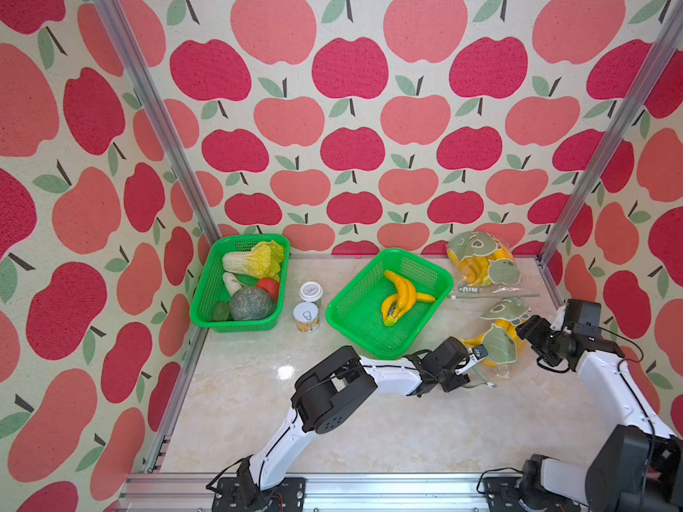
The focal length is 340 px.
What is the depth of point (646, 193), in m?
0.813
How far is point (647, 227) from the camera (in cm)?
80.4
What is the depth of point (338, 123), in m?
0.918
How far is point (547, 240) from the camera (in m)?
1.211
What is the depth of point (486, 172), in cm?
102.6
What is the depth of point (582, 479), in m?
0.523
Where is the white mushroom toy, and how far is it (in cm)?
(231, 284), 110.0 cm
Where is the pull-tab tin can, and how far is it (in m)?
(306, 314), 1.008 m
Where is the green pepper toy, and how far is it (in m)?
(221, 311), 1.015 m
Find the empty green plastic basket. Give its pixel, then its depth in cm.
(356, 309), 107.7 cm
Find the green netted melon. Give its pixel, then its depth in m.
(250, 303), 0.960 m
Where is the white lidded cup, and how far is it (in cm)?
(311, 292), 104.8 cm
